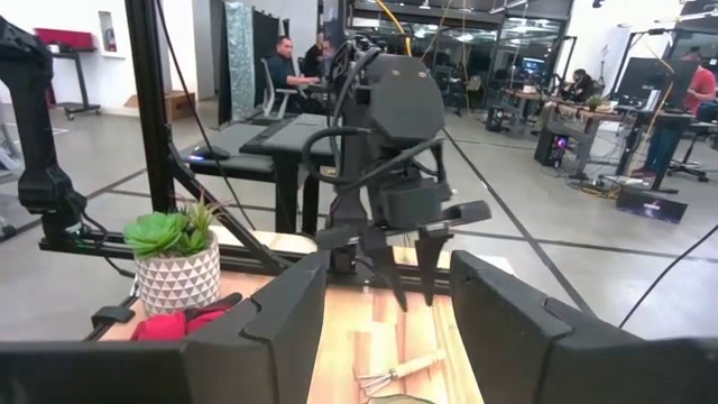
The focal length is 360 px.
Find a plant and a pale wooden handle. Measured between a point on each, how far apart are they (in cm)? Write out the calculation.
Plant: at (165, 235), depth ≈ 57.5 cm
Pale wooden handle: at (422, 363), depth ≈ 56.4 cm
Offset in the image plane ≈ 45.2 cm
Depth offset = 57.5 - 56.4 = 1.1 cm
Distance = √(offset in the image plane² + depth offset²) = √(45.2² + 1.1²) = 45.2 cm
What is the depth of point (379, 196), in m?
0.37
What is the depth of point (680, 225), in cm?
347.4
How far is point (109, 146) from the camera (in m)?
4.11
